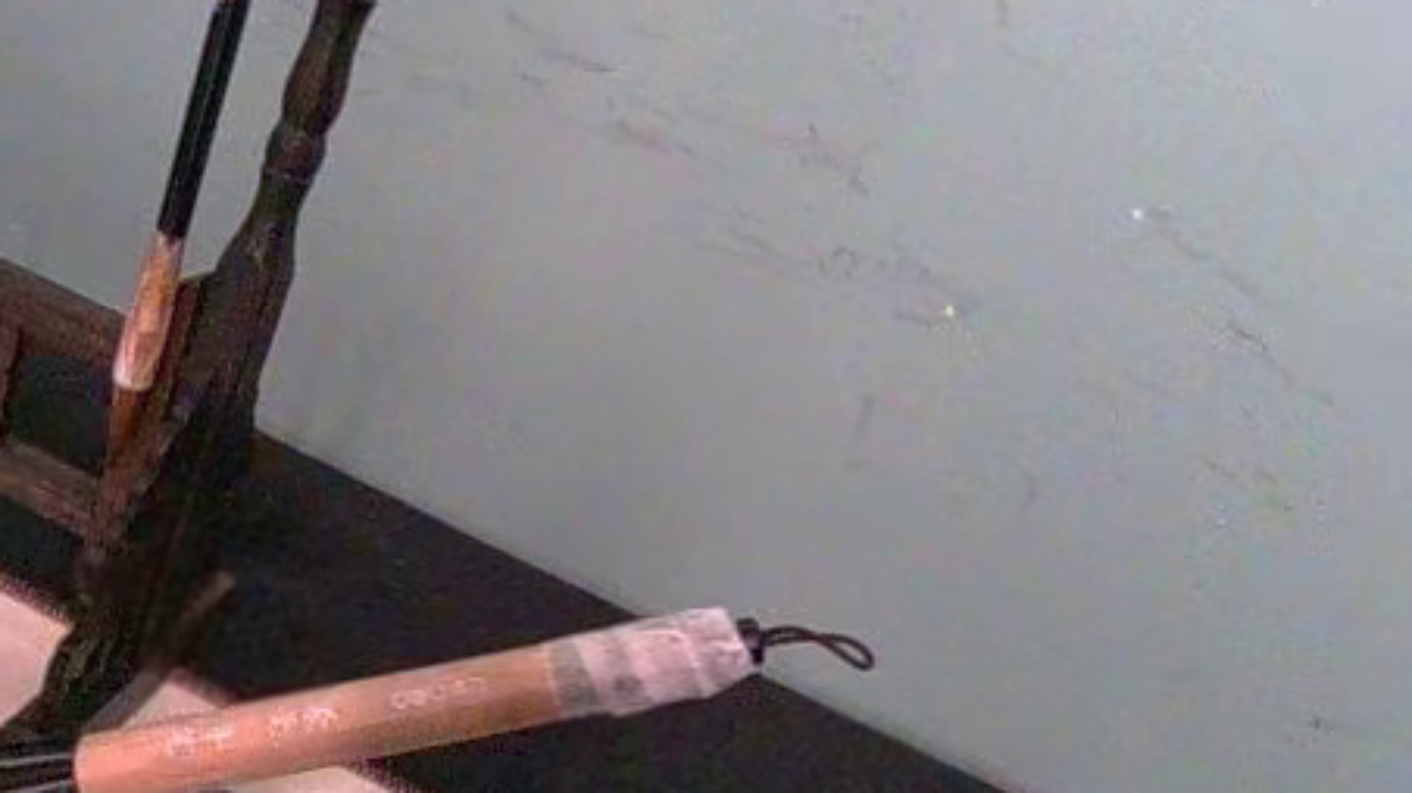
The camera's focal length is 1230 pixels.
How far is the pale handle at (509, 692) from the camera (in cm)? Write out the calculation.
Real size ≈ 11.2 cm
Edge pixels: (75, 782), (743, 645)
Apparent size = √((743 − 75)² + (782 − 645)²) = 682 px
Depth = focal length × real size ÷ apparent size = 1230 × 11.2 ÷ 682 = 20.2 cm
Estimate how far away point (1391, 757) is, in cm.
42.1
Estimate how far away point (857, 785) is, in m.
0.424
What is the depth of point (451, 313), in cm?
45.7
